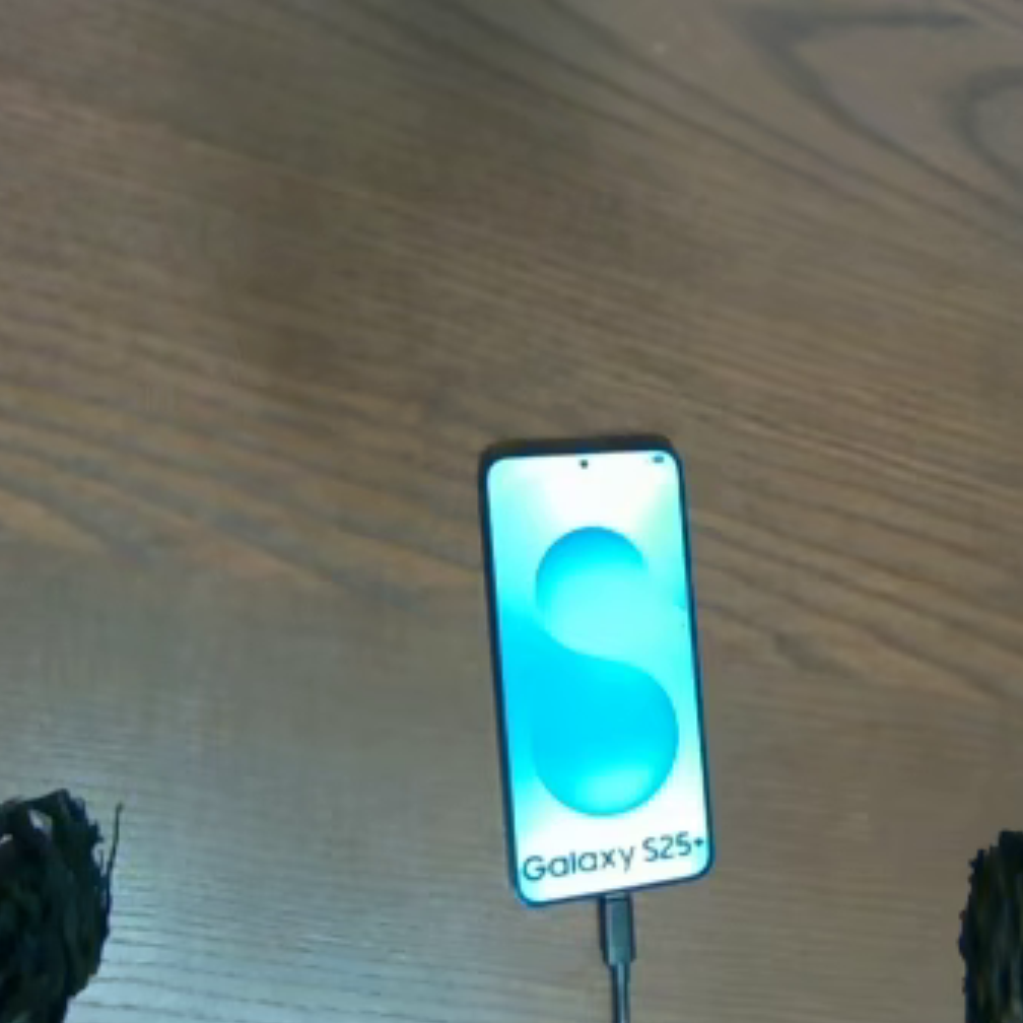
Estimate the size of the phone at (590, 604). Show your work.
Actual span ≈ 16.2 cm
Edge pixels: (578, 440), (612, 889)
Span in pixels = √((612 − 578)² + (889 − 440)²) = 450 px
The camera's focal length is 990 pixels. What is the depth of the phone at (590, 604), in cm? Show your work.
Distance from the camera = focal length × actual span / span in pixels = 990 × 16.2 / 450 = 35.6 cm
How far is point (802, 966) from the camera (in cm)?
37.8
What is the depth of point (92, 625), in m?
0.316
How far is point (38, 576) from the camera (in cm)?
31.2
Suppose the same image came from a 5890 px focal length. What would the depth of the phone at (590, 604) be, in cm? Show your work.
Distance from the camera = focal length × actual span / span in pixels = 5890 × 16.2 / 450 = 212.0 cm
